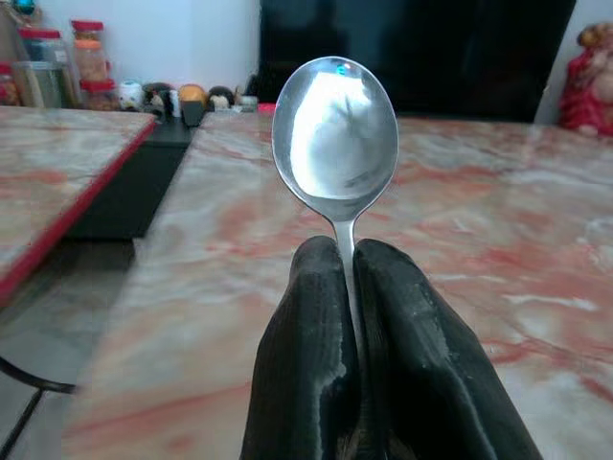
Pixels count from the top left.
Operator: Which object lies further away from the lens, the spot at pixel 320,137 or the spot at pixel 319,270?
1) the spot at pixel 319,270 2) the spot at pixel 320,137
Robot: 2)
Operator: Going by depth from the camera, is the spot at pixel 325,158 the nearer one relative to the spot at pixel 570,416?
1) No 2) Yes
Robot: 2)
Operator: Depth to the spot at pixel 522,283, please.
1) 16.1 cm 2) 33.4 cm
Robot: 2)
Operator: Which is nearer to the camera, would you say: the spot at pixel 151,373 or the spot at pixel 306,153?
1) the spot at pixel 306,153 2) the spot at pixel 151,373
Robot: 1)
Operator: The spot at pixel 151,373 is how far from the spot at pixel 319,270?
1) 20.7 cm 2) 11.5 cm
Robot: 1)
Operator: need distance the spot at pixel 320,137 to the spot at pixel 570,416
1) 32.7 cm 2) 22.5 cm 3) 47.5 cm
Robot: 2)
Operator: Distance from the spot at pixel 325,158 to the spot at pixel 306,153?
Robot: 0.6 cm
